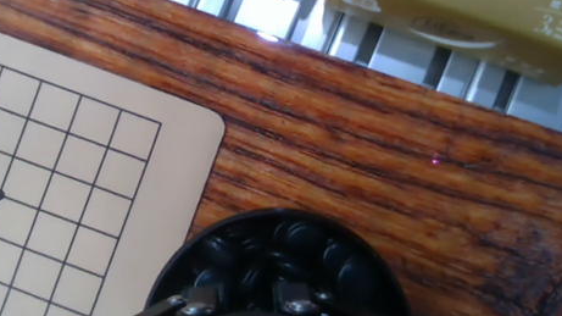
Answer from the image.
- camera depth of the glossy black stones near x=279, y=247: 0.26 m
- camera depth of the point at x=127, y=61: 0.30 m
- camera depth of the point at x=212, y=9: 0.31 m
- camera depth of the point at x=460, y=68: 0.31 m
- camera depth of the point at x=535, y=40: 0.26 m
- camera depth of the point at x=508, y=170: 0.31 m
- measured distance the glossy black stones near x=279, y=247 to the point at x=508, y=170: 0.14 m
